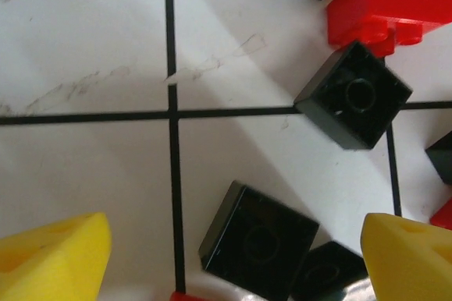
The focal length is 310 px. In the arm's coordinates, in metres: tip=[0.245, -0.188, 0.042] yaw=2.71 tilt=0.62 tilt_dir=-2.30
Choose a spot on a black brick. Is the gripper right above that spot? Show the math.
Black brick: at (257, 235)
Spot straight below the gripper: (227, 220)
Offset right in the picture: about 0.011 m
Offset up in the picture: about -0.006 m
Picture right, in the arm's axes = (cos(yaw), sin(yaw)) = (cos(2.71), sin(2.71)) = (-0.908, 0.418)
Picture up, in the arm's axes = (-sin(yaw), cos(yaw)) = (-0.418, -0.908)
Move = offset right * picture right + offset up * picture up = 0.011 * (-0.908, 0.418) + (-0.006) * (-0.418, -0.908) = (-0.007, 0.010) m
Goal = tip + move = (0.245, -0.188) + (-0.007, 0.010) = (0.238, -0.178) m
Distance to move = sqrt((-0.007)^2 + 0.010^2) = 0.012 m
Lined up (within 0.02 m)? 0.012 < 0.02, so yes
